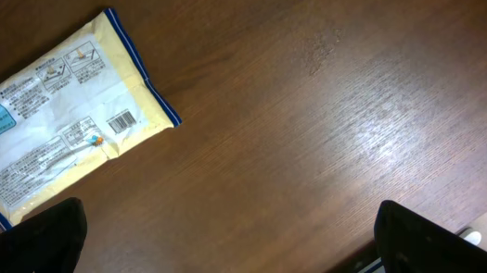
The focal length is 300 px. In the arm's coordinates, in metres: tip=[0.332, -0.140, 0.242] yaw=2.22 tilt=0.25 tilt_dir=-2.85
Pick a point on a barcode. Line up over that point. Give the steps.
Barcode: at (123, 121)
Where the gripper would land: (210, 94)
Error right in the picture ≈ -0.091 m
Error up in the picture ≈ -0.024 m
Picture right, in the arm's axes = (cos(yaw), sin(yaw)) = (cos(2.22), sin(2.22)) = (-0.605, 0.797)
Picture up, in the arm's axes = (-sin(yaw), cos(yaw)) = (-0.797, -0.605)
Move = error right · picture right + error up · picture up = -0.091 · (-0.605, 0.797) + (-0.024) · (-0.797, -0.605) = (0.074, -0.058) m
New position = tip + move = (0.332, -0.140) + (0.074, -0.058) = (0.406, -0.198) m
Length of the move = √(0.074² + (-0.058)²) = 0.094 m
Already lined up (within 0.02 m)? 0.094 ≥ 0.02, so no
